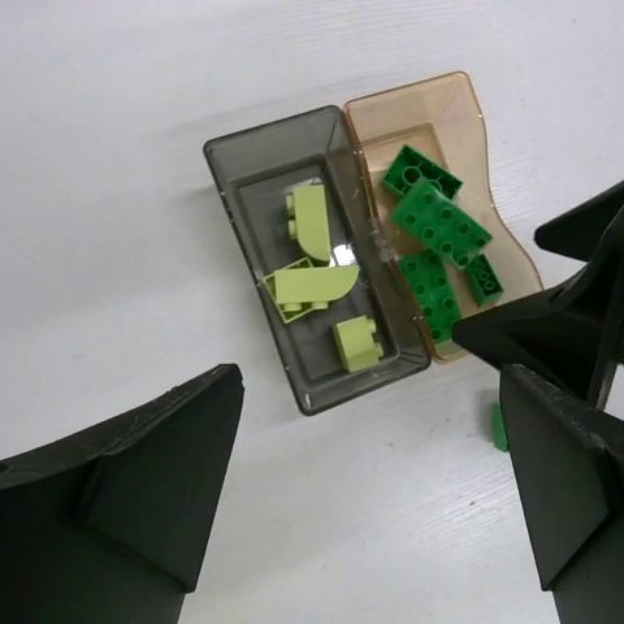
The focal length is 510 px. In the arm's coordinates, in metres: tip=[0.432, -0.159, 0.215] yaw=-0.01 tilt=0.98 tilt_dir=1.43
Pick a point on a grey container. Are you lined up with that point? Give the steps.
Grey container: at (258, 163)
Going straight down, the gripper lands at: (325, 365)
Error right in the image ≈ -0.043 m
Error up in the image ≈ 0.128 m
Image right, in the arm's axes = (cos(yaw), sin(yaw)) = (cos(-0.01), sin(-0.01)) = (1.000, -0.010)
Image up, in the arm's axes = (-sin(yaw), cos(yaw)) = (0.010, 1.000)
Move = error right × image right + error up × image up = -0.043 × (1.000, -0.010) + 0.128 × (0.010, 1.000) = (-0.042, 0.128) m
New position = tip + move = (0.432, -0.159) + (-0.042, 0.128) = (0.390, -0.031) m
Length of the move = √((-0.042)² + 0.128²) = 0.135 m
Lined up (within 0.02 m)? 0.135 ≥ 0.02, so no
